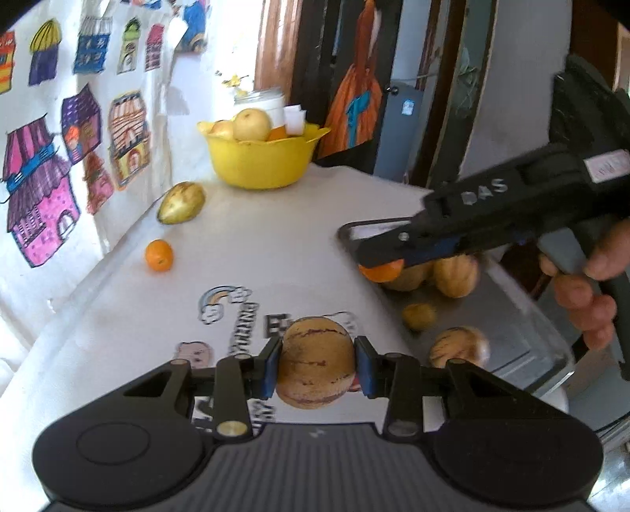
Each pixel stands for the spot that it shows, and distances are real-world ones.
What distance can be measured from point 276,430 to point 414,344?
20.7 cm

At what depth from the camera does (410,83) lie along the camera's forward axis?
191.9 cm

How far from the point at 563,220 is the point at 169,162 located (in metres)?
0.447

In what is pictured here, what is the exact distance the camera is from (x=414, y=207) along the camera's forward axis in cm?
49.6

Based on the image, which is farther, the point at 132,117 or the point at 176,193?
the point at 176,193

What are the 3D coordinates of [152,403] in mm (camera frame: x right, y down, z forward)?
(-44, 35, 64)

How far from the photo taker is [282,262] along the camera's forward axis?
0.325 meters

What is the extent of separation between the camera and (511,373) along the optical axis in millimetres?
228

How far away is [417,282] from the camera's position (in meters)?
0.294

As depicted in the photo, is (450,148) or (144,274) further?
(450,148)

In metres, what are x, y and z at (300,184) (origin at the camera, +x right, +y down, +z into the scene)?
(-0.032, -0.158, 0.499)

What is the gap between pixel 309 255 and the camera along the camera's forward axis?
0.343 m

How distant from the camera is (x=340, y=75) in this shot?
30.17 inches

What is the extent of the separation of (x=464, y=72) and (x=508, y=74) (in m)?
0.995

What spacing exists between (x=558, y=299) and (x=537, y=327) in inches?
7.68

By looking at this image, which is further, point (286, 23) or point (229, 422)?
point (286, 23)

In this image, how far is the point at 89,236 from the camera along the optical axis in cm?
21.1

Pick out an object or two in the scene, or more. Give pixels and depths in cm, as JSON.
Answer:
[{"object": "metal tray", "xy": [523, 345], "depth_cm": 25.6}, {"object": "white table", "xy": [256, 251], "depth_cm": 33.5}, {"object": "green-yellow pear", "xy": [182, 201], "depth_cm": 33.7}, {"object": "yellow bowl", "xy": [260, 160], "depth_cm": 39.7}]
